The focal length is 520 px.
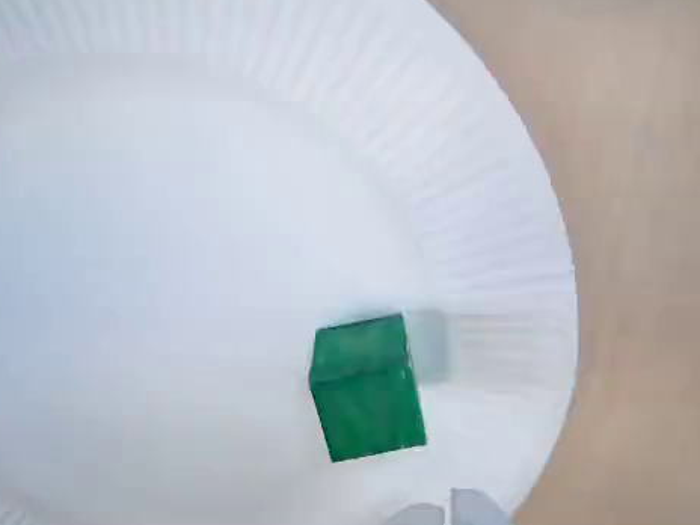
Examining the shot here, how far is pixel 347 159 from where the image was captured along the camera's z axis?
0.11 metres

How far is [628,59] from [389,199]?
0.05 m

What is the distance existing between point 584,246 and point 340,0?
2.93 inches

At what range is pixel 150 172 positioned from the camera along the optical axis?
0.354 ft

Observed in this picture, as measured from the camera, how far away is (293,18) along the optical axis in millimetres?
96

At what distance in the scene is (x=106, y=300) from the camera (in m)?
0.12

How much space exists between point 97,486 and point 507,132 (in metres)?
0.13

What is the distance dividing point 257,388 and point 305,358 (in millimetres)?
15

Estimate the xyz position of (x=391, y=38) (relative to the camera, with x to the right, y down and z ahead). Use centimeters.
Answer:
(0.8, -4.1, 9.8)

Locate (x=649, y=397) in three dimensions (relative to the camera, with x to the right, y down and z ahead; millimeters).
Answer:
(76, 34, 136)

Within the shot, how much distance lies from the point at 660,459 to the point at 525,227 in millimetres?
82

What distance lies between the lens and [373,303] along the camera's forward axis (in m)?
0.12

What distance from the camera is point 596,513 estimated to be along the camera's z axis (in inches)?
5.85

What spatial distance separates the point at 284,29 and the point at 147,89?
3.0cm

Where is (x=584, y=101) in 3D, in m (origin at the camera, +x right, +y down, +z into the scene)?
(0.048, -0.033, 0.111)

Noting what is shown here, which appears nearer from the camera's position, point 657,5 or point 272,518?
point 657,5

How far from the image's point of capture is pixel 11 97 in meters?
0.10

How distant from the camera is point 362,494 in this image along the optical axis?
13.7 centimetres

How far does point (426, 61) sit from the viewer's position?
10.0 cm

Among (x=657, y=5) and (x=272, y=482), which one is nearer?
(x=657, y=5)
